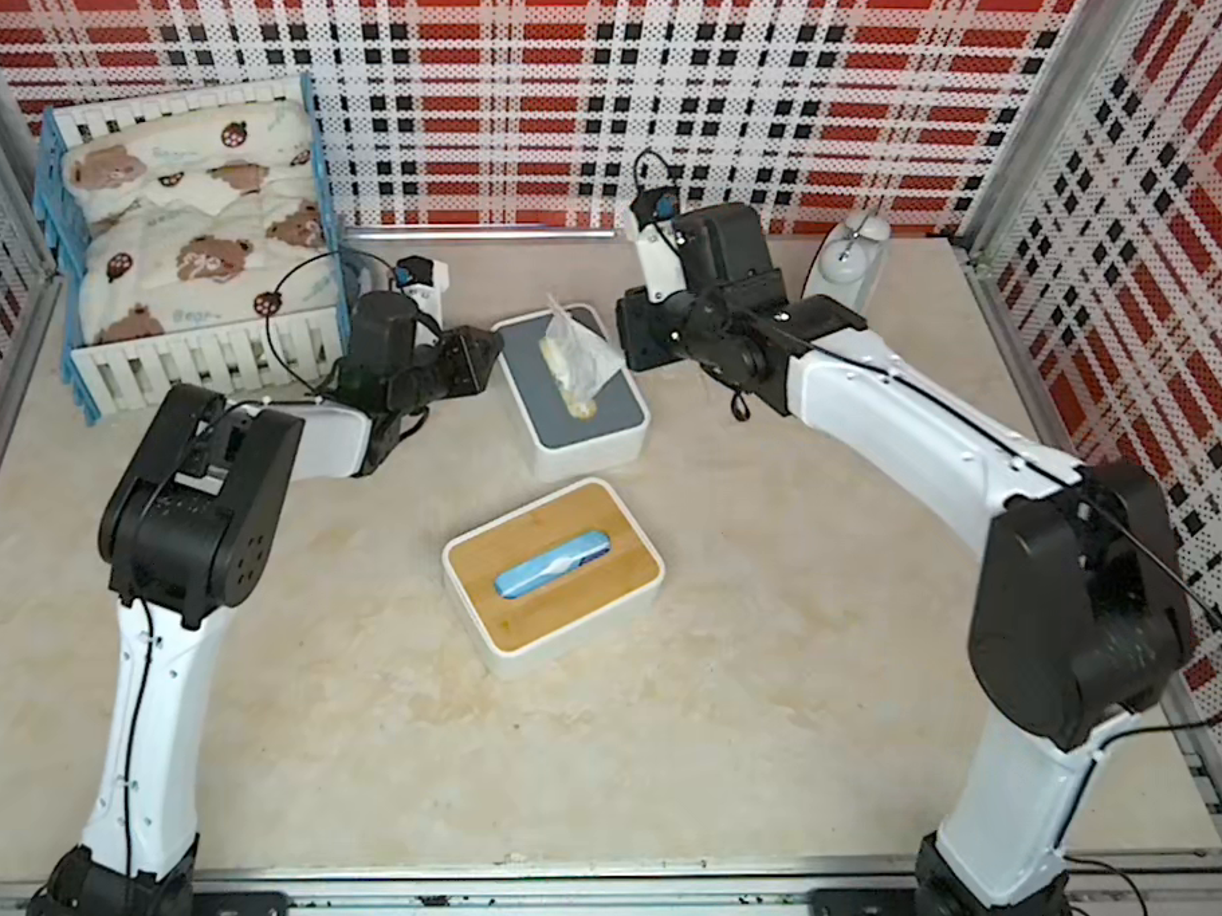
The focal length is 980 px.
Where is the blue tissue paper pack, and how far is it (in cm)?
(526, 576), 89.9 cm
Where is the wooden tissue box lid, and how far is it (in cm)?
(525, 574), 90.0 cm
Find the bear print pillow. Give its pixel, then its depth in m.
(212, 216), 1.145 m
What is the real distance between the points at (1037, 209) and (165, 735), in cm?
109.3
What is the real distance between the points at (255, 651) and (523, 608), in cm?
25.1
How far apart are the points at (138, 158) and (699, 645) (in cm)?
77.8
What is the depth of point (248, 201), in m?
1.158
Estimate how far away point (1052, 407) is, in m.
1.132
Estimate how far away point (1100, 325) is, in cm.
105.1
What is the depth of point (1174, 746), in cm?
84.9
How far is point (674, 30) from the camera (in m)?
1.072
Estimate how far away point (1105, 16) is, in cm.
99.7
